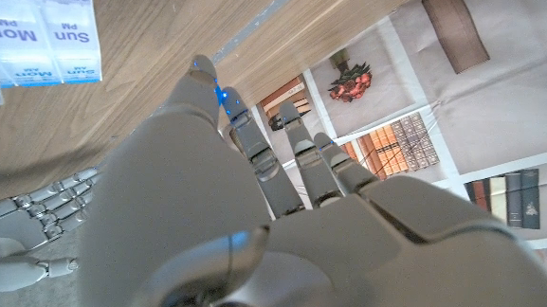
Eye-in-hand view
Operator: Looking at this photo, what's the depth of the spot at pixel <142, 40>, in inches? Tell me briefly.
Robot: 9.1 inches.
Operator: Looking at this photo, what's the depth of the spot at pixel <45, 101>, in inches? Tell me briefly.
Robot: 9.6 inches.
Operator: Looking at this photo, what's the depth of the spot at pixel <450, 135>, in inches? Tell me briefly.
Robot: 16.7 inches.
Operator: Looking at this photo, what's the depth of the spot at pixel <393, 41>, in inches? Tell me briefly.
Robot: 17.7 inches.
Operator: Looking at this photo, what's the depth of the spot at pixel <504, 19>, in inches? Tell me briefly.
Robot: 14.9 inches.
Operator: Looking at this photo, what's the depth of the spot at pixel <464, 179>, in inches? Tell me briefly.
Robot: 16.7 inches.
